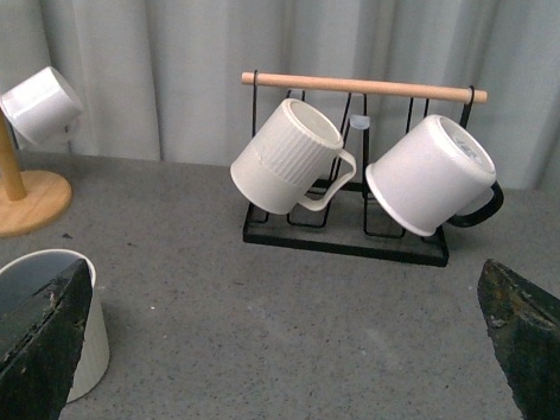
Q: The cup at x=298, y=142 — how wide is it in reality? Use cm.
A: 11 cm
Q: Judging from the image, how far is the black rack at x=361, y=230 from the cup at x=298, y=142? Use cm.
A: 17 cm
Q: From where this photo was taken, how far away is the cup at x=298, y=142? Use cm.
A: 45 cm
